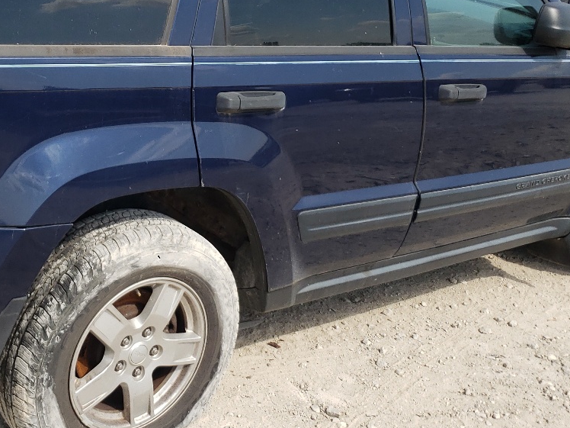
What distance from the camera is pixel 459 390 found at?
3.68 metres

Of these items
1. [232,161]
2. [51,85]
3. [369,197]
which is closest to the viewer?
[51,85]

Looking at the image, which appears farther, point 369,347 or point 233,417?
point 369,347

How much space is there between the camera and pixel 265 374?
3.58m

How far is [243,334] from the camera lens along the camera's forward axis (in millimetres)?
3873

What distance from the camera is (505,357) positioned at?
157 inches

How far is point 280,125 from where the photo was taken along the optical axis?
2.93 meters

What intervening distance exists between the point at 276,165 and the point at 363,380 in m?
1.11

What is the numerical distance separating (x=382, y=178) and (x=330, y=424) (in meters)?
0.90

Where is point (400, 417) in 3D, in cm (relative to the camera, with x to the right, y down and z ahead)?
(41, 73, 345)

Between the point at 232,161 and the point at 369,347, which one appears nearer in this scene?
the point at 232,161

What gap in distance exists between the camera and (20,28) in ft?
7.73

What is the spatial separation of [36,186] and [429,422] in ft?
5.84

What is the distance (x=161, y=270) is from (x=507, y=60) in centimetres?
180

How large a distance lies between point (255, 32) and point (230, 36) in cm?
11

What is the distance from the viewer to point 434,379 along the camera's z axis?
3.74 m

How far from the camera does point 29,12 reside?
2.38 m

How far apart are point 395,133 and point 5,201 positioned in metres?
1.54

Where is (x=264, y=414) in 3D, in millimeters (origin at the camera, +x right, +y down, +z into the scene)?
(-78, 710, 3327)

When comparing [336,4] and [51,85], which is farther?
[336,4]

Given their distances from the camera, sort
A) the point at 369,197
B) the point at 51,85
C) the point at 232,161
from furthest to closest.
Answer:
the point at 369,197 → the point at 232,161 → the point at 51,85

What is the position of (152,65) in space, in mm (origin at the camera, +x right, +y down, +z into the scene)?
(-388, -434, 2596)

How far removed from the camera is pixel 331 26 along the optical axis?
3.16 m
